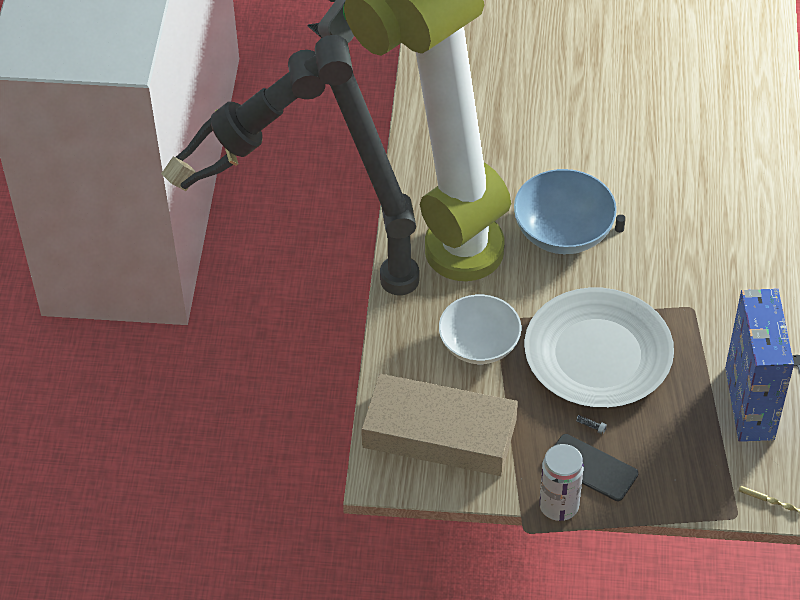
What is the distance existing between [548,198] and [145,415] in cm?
102.4

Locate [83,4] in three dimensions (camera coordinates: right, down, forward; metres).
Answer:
(-0.601, -0.561, 3.693)

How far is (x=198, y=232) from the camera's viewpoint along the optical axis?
419.3 centimetres

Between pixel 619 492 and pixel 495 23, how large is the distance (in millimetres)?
1096

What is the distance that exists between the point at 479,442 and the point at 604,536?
0.765 metres

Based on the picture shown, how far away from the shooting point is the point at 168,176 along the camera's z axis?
3.093 metres

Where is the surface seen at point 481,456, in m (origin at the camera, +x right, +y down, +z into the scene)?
(0.131, 0.251, 3.121)

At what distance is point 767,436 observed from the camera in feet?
10.434

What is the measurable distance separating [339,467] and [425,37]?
3.861 feet

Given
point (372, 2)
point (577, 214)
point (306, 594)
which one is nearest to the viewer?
point (372, 2)

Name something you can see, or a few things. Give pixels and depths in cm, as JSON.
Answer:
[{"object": "jar", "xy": [561, 482], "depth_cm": 300.7}, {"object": "bowl", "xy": [565, 210], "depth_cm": 349.2}]

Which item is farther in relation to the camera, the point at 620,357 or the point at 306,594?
the point at 306,594

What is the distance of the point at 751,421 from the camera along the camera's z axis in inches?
123.77

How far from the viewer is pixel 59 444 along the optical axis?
395.2cm

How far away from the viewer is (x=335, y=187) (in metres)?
4.368

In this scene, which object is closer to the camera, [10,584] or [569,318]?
[569,318]

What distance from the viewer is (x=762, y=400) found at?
3.098 metres

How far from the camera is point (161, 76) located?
3.671 meters
